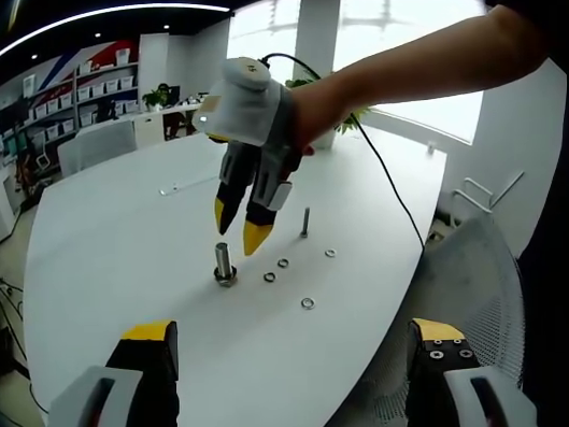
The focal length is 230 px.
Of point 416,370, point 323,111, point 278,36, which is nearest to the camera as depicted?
point 416,370

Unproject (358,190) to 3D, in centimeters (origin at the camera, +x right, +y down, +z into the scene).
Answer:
(21.6, -6.7, 63.7)

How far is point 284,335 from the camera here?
251 mm

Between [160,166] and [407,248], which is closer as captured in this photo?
[407,248]

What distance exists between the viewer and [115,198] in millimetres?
512

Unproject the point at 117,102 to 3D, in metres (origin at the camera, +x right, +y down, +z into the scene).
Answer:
(-3.450, -2.361, 3.379)

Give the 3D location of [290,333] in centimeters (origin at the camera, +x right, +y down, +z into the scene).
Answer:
(0.8, 14.8, 25.3)

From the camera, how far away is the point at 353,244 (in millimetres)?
416

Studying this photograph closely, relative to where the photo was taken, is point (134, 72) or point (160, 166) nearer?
point (160, 166)

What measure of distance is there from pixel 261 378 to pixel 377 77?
0.34 metres

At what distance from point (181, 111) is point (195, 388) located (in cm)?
341.6

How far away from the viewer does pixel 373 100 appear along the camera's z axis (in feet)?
0.68

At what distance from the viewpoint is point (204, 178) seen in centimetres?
64.0

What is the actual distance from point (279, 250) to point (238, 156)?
195mm

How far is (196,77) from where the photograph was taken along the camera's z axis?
172.26 inches

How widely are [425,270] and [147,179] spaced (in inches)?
30.65

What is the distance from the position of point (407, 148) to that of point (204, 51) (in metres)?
4.87

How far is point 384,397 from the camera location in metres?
0.17

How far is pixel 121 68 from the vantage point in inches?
121.66

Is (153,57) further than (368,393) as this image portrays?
Yes

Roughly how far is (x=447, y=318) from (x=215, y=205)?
1.190 feet

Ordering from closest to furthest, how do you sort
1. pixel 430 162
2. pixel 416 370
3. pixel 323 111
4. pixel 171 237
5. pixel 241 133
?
pixel 416 370, pixel 241 133, pixel 323 111, pixel 171 237, pixel 430 162

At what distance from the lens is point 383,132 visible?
177.6cm
